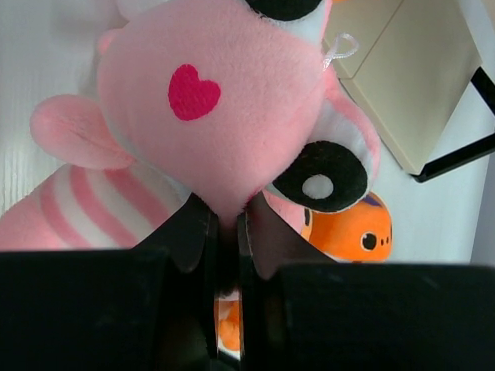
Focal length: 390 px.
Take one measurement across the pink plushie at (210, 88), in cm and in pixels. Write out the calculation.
True span ≈ 7.4 cm
Opposite edges: (104, 115), (323, 60)
Span in pixels = √((323 - 104)² + (115 - 60)²) = 226 px
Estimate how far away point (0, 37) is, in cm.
31.1
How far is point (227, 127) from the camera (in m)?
0.12
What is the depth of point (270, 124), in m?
0.12
